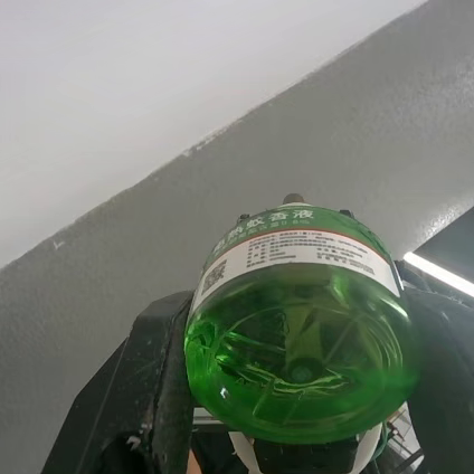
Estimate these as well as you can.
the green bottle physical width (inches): 1.5
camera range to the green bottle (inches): 3.0
